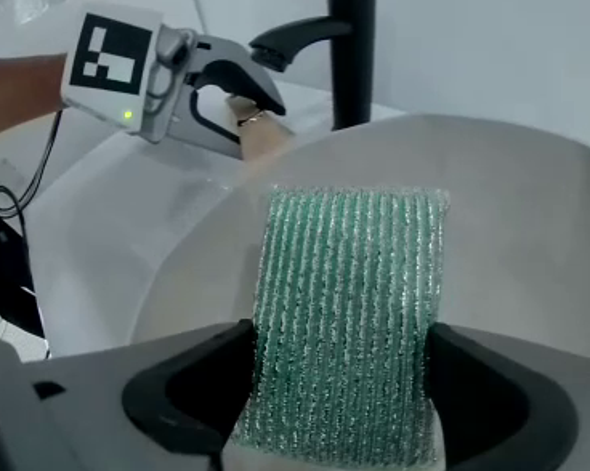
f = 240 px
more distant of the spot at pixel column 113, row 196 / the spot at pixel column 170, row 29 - the spot at pixel column 113, row 196
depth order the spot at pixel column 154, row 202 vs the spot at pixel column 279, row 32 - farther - the spot at pixel column 154, row 202
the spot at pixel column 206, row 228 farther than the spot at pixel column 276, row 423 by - 8.3 centimetres
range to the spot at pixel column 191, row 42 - 16.5 centimetres
